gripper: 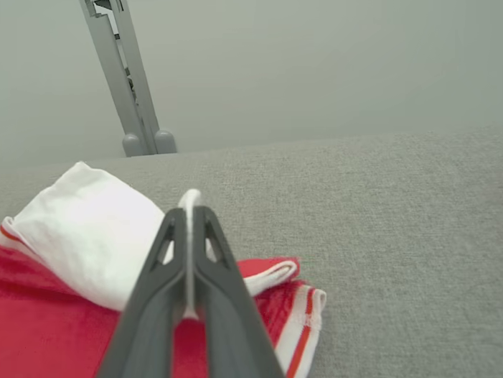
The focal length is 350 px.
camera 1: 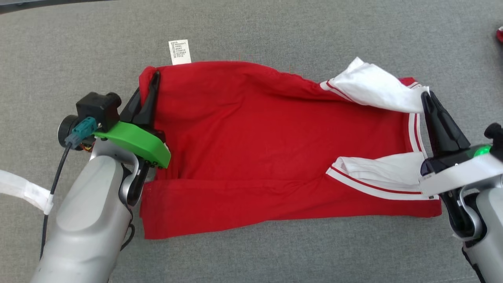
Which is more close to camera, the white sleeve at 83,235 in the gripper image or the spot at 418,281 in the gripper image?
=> The white sleeve at 83,235 in the gripper image.
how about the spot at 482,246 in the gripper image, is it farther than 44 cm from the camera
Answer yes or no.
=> No.
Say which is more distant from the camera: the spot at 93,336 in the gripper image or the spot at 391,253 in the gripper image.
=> The spot at 391,253 in the gripper image.
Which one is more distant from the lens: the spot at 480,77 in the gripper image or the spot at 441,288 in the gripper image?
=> The spot at 480,77 in the gripper image.
